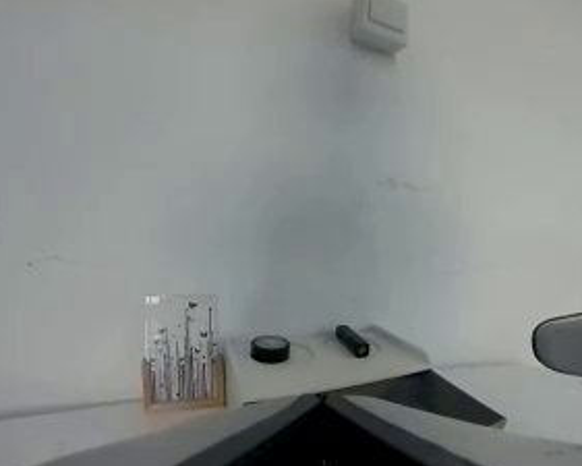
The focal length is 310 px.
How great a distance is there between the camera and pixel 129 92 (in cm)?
36.5

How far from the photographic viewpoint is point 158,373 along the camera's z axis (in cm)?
36.3

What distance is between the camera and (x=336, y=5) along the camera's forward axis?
1.455 ft

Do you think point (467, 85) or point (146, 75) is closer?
point (146, 75)

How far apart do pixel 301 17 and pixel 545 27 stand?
2.605 feet

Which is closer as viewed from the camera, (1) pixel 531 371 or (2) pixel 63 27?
(2) pixel 63 27

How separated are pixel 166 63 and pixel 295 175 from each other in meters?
0.23

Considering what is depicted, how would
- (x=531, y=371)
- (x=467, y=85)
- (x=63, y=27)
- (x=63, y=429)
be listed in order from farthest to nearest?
(x=467, y=85), (x=531, y=371), (x=63, y=27), (x=63, y=429)

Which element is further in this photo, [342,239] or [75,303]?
[342,239]

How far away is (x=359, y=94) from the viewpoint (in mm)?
462

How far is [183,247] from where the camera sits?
1.293 ft

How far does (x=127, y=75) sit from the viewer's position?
362 mm

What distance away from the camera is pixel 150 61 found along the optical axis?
0.37m

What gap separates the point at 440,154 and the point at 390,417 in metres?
0.53

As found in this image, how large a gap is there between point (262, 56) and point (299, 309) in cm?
36.6

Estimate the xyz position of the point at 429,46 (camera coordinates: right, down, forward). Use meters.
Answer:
(0.252, -0.353, 0.505)

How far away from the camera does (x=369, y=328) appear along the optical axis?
474mm

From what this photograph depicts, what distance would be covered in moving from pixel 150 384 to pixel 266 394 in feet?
0.56

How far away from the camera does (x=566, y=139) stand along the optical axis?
678 mm

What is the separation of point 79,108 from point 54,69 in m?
0.07

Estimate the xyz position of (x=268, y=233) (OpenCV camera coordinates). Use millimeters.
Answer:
(-31, 0, 428)

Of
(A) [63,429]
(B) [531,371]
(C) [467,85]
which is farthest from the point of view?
(C) [467,85]

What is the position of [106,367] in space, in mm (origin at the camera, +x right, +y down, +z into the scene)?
(-242, 172, 361)
